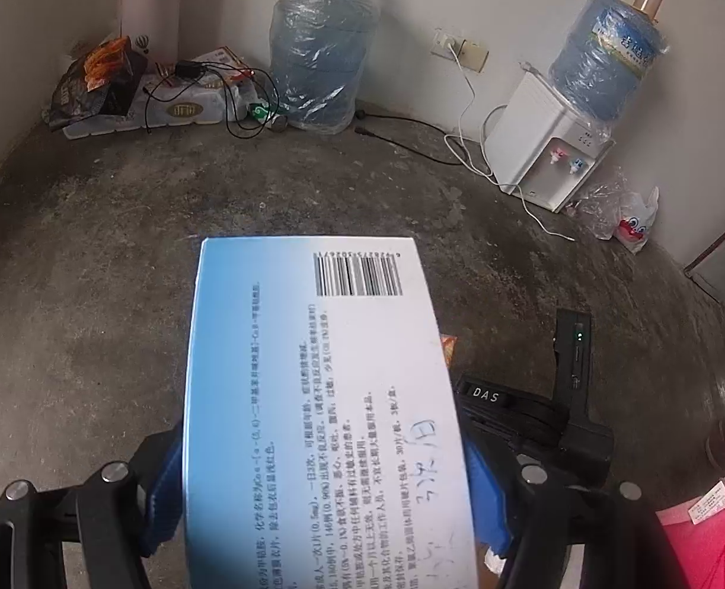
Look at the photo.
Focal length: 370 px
Q1. Could you tell me how far apart the surface at 349,106 and the surface at 92,314 really are? (in inches) Leave out the unit.
A1. 32.8

Q2. Distance from the surface at 333,214 to the surface at 271,512? (in inches) Leave out the unit.
A2. 29.2

Q3. How far away does the surface at 92,314 sit from the point where this was shot? (in inches) Leave out the unit.
A3. 19.3

Q4. From the camera, how far is the surface at 271,512? (in inches) Leave out the unit.
A4. 2.6

Q5. Please tell me whether the surface at 377,479 or the surface at 349,106 is farther from the camera.
A5. surface at 349,106

Q6. the camera and the surface at 447,586 more than 1 inch apart?
A6. Yes.

